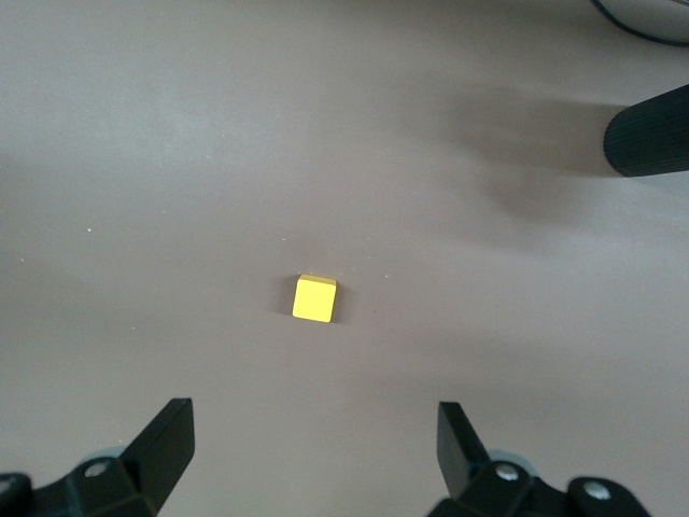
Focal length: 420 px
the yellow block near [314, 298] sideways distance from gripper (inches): 1.1 to the left
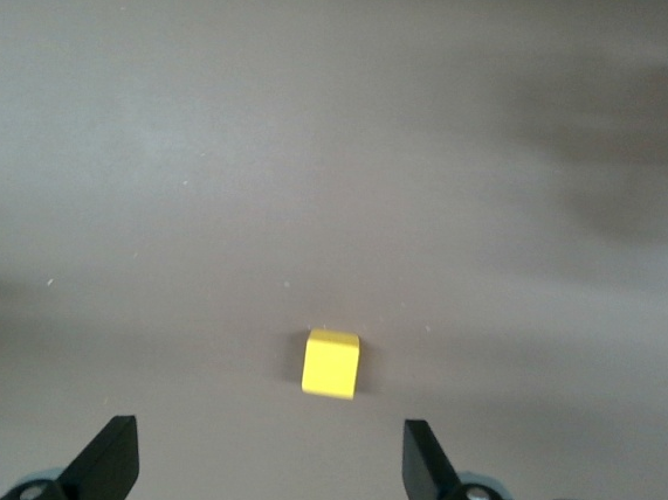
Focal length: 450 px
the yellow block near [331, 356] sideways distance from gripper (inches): 1.5 to the right
